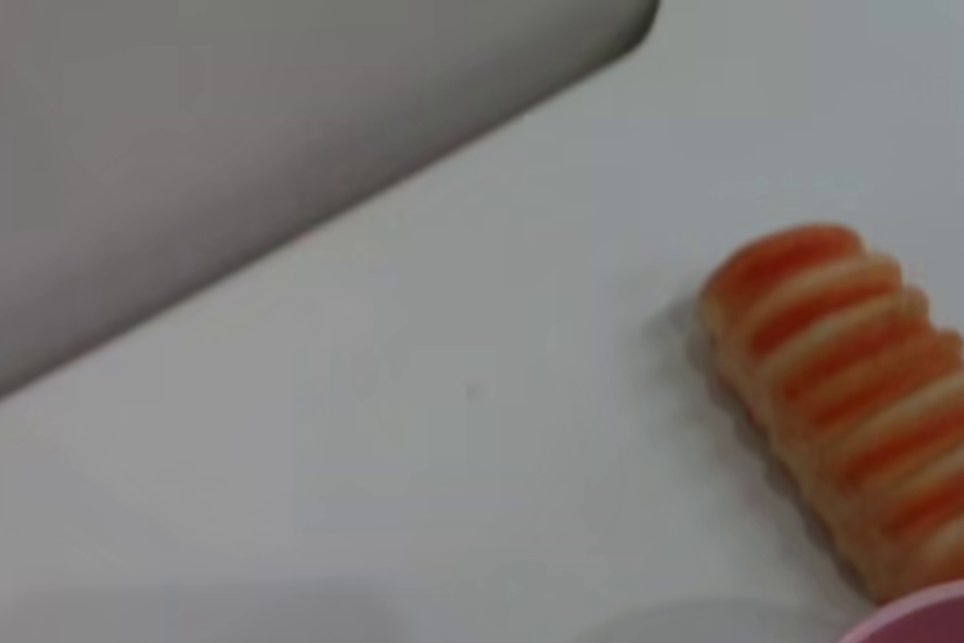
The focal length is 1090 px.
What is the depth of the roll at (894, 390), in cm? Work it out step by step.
Physical size: about 5.7 cm
Endpoints: (783, 465), (962, 345)
Size in pixels = sqrt((962 - 783)^2 + (465 - 345)^2) = 216 px
Depth = focal length * physical size / size in pixels = 1090 * 5.7 / 216 = 28.8 cm
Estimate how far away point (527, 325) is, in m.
0.34
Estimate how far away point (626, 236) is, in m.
0.36
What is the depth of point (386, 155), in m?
0.40
